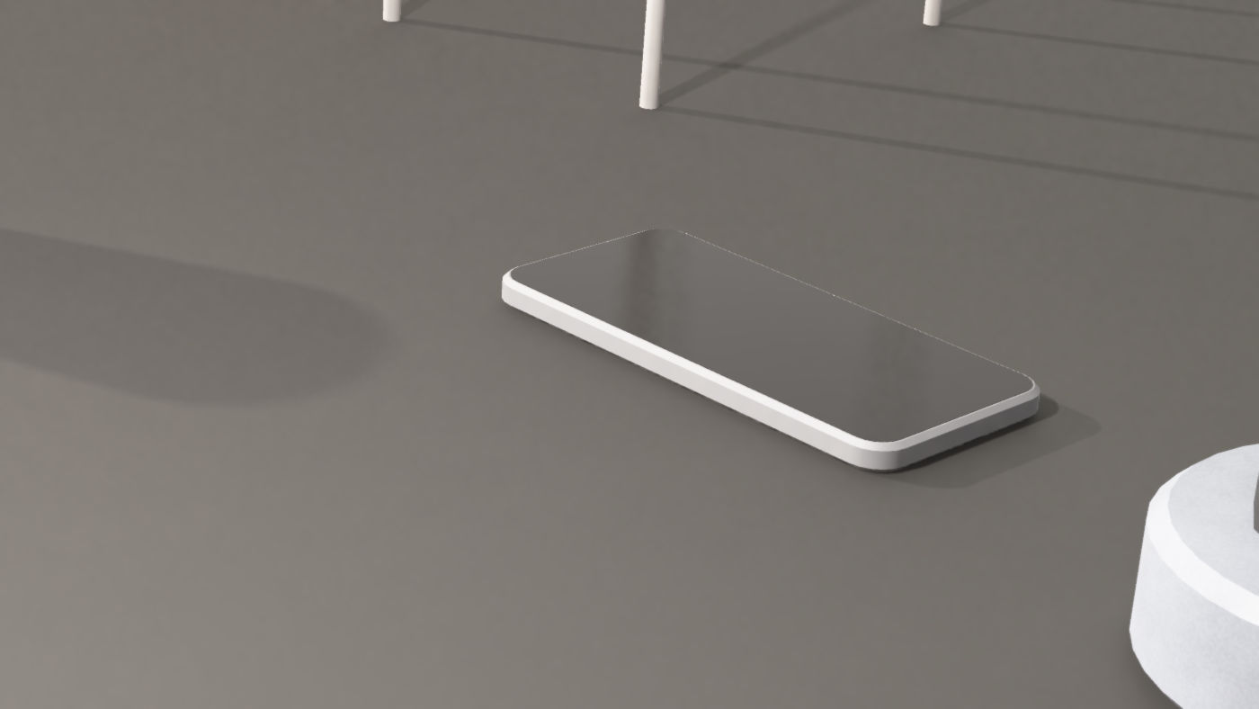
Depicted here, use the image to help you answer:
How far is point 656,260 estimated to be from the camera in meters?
0.811

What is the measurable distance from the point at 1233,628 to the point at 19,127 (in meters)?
0.465

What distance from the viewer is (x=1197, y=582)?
1.955ft

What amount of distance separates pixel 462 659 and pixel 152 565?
79 millimetres

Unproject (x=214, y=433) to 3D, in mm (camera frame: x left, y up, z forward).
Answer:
(102, -19, 706)

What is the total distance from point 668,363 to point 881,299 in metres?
0.094

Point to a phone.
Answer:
(773, 348)

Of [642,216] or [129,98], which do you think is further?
[129,98]

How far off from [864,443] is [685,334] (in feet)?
0.246

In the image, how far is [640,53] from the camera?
1021 mm

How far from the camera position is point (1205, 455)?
733 mm

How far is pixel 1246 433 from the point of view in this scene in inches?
29.46

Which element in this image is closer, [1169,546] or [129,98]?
[1169,546]

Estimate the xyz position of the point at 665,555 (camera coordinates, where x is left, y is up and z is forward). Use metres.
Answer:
(-0.008, -0.046, 0.661)

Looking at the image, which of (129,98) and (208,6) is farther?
(208,6)

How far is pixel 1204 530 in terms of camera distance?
612mm

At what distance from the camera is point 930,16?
107.7 centimetres

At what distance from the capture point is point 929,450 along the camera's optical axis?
71.7 centimetres
